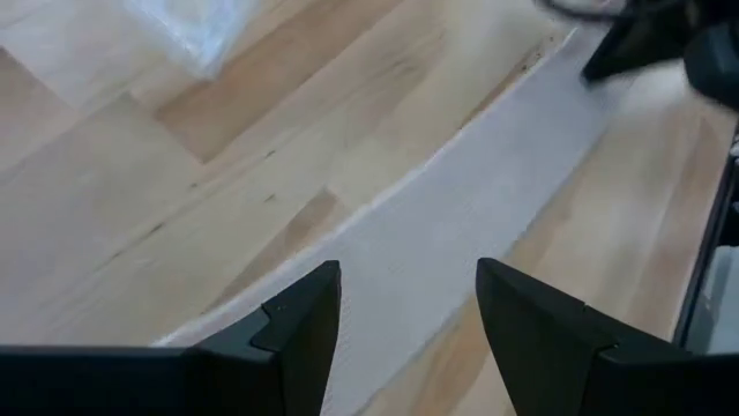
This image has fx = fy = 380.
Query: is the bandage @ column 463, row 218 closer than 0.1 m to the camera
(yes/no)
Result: No
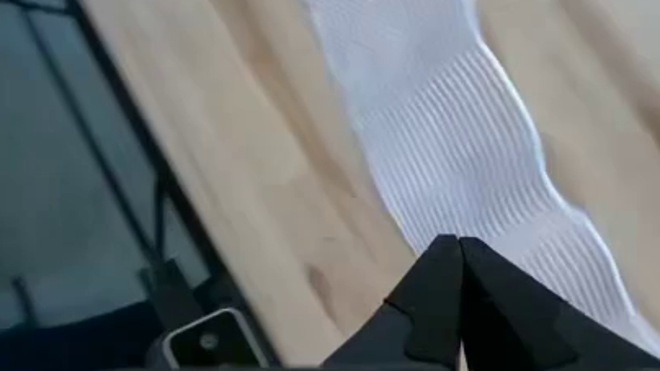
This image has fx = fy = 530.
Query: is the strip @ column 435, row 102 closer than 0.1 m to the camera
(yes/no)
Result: No
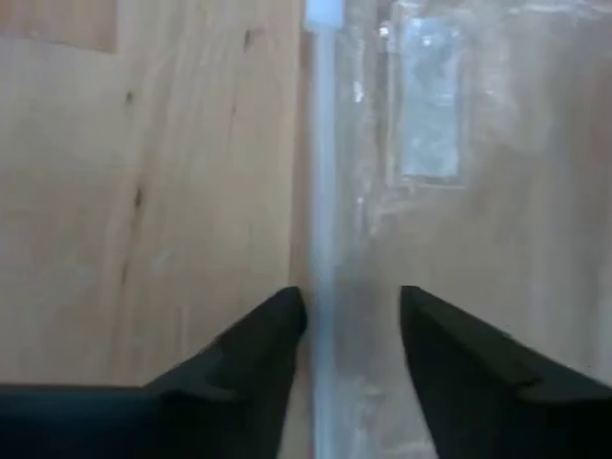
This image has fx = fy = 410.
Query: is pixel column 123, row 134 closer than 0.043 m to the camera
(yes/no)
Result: No
